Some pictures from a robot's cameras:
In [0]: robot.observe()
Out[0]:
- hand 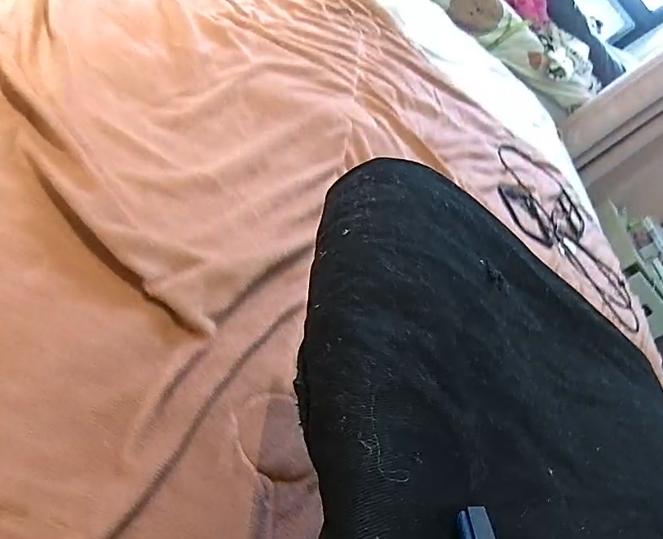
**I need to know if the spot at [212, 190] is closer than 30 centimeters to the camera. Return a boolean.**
False

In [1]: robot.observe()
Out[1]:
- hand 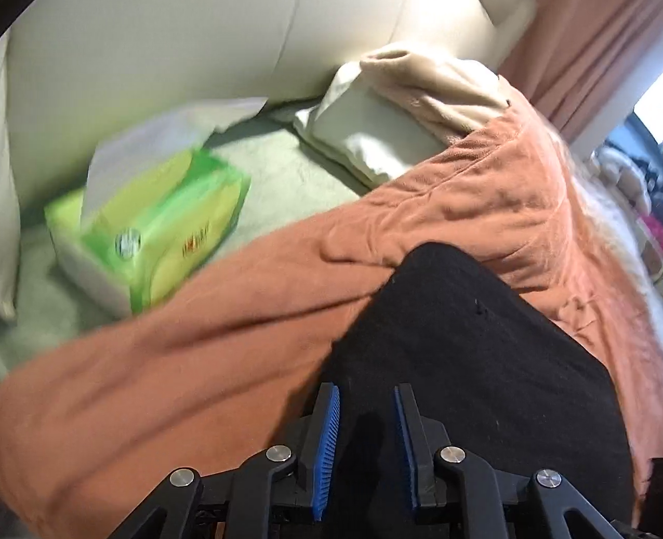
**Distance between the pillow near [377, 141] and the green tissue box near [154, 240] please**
Around 27 centimeters, point to point.

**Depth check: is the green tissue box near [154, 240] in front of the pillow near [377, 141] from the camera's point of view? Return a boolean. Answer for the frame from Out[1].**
True

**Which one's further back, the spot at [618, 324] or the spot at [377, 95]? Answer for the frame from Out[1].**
I'd go with the spot at [618, 324].

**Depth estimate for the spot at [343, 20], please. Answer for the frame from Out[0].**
That's 74 centimeters.

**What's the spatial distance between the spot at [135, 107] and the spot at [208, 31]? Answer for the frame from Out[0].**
It's about 15 centimeters.

